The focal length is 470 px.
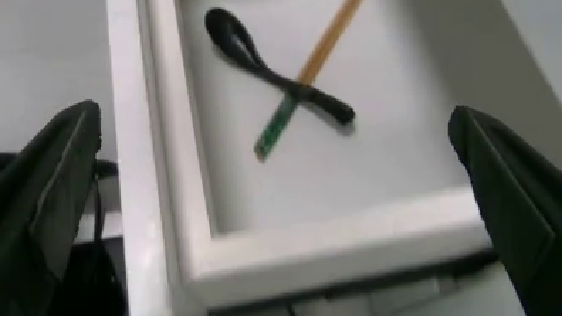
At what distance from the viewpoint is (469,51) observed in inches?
18.43

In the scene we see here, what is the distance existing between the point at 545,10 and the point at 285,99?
24.5 cm

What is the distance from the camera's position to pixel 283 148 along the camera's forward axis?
1.372ft

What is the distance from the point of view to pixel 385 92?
447 mm

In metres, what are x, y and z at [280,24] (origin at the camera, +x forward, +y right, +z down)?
(0.470, -0.002, -0.136)

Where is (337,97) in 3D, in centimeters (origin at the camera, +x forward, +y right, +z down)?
(44.2, 5.2, -5.8)

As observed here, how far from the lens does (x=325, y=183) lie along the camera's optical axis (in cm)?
40.6

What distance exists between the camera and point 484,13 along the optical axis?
19.19 inches

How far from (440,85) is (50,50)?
2.837ft

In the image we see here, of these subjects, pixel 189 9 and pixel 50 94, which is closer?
pixel 189 9

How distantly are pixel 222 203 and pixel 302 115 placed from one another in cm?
11.1

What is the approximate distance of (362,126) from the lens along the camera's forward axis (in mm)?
430

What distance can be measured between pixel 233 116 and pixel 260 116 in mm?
25

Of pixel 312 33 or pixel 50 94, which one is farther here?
pixel 50 94

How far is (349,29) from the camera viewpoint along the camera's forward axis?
0.475m

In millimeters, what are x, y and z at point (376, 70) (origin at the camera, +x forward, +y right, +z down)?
(456, 92, -86)

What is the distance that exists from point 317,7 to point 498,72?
188 mm

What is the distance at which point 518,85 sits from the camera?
0.454 m

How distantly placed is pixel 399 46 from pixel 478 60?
3.03 inches

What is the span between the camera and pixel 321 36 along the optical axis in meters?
0.468
